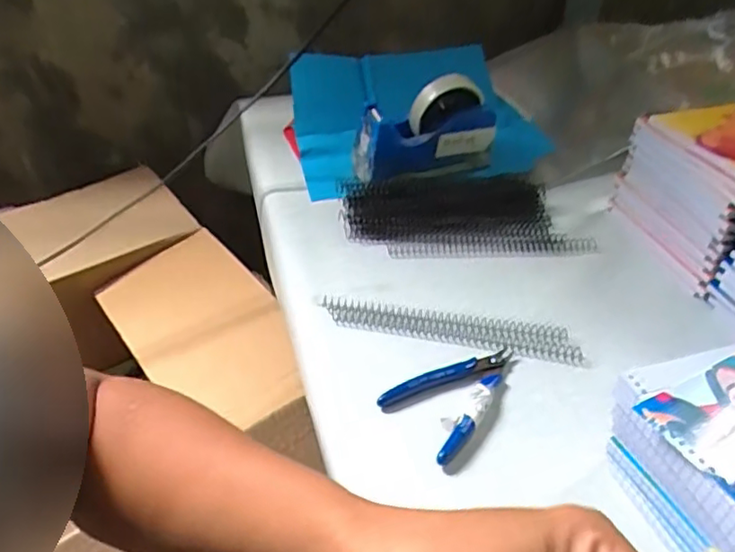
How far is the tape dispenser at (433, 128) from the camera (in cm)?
68.7
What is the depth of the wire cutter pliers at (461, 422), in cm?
45.8
